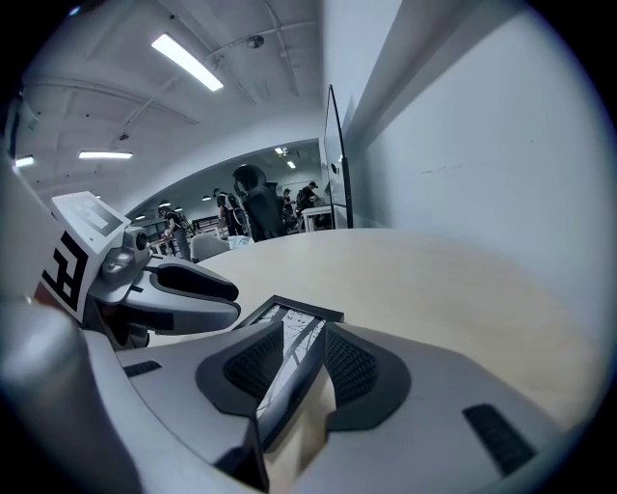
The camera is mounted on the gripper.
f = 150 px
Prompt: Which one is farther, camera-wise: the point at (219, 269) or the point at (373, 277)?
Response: the point at (219, 269)

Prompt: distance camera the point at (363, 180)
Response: ~4.5 ft

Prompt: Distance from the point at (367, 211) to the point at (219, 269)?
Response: ~4.7 ft

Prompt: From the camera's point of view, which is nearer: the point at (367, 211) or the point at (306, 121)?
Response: the point at (367, 211)

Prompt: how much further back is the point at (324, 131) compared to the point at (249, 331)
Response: ~7.6 ft

